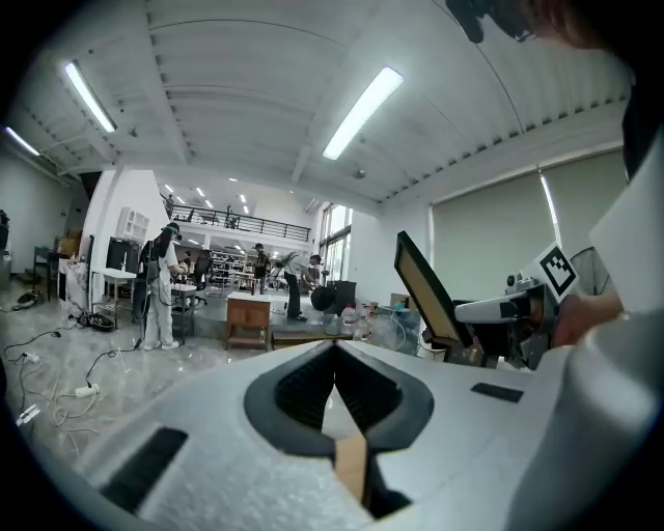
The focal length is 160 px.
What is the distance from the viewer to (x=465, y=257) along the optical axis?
1.795m

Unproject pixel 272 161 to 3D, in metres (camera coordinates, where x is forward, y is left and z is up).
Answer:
(2.205, 0.969, 1.659)

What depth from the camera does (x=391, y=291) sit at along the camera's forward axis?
2769mm

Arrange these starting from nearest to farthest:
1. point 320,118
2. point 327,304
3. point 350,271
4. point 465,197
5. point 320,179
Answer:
point 320,118 → point 465,197 → point 320,179 → point 327,304 → point 350,271

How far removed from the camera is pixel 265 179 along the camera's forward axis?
7.661 feet

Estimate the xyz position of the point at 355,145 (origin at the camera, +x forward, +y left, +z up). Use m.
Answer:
(1.786, -0.315, 1.559)

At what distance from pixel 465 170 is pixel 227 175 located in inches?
143.56

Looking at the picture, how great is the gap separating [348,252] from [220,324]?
3973 millimetres

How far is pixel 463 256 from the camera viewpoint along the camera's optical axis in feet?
5.993

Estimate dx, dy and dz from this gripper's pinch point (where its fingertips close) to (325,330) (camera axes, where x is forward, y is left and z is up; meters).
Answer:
(2.475, 0.120, -1.128)

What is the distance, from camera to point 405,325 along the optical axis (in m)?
1.952

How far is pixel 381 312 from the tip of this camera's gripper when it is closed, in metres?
2.311

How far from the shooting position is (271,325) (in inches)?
94.88

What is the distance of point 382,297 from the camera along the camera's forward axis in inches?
117.12

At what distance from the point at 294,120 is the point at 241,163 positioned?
1304 millimetres

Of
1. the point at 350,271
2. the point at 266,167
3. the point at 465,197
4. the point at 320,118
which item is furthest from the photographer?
the point at 350,271

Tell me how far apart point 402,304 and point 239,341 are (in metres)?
2.506

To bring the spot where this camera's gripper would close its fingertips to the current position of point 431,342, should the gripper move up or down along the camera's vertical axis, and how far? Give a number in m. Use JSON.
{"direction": "down", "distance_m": 0.932}

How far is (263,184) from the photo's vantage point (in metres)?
2.421

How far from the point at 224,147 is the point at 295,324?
3.146 m

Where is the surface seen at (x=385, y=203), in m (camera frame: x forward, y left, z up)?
(3.144, -1.153, 1.264)

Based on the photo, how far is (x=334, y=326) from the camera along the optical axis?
2.596 meters

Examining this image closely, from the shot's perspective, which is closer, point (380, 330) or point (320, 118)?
point (320, 118)

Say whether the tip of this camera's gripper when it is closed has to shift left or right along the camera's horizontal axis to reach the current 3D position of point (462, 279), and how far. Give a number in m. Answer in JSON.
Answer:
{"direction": "right", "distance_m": 1.815}

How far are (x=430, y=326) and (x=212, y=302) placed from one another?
4.071 m

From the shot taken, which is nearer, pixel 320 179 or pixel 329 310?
pixel 320 179

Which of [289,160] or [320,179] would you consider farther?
[320,179]
